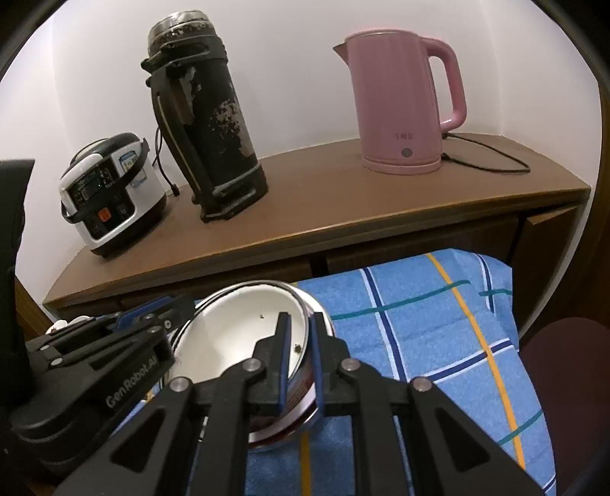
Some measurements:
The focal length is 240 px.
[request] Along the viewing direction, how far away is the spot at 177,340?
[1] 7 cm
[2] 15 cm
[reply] 2
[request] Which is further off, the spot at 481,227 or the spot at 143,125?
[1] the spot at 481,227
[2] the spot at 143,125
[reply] 2
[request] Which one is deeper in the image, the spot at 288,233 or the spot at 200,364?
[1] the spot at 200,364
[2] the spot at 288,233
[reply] 2
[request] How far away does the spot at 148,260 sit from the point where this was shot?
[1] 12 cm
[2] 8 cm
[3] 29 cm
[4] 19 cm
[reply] 3
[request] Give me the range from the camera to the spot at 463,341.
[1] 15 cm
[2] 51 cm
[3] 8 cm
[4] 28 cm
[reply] 1
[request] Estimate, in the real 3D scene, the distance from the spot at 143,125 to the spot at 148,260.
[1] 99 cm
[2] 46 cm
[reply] 2
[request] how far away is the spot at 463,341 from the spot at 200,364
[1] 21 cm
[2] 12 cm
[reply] 1
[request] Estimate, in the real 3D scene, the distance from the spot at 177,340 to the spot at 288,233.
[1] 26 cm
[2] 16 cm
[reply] 2
